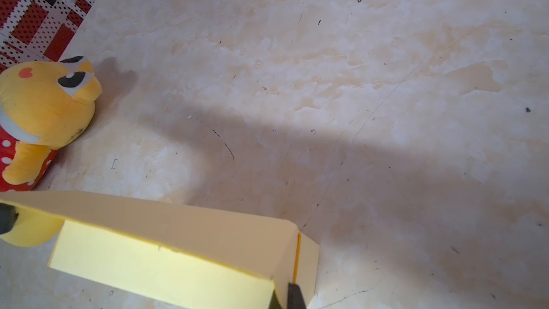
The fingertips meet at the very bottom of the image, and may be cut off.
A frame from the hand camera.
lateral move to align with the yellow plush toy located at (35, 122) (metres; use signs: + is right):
-0.279
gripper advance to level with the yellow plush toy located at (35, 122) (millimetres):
195
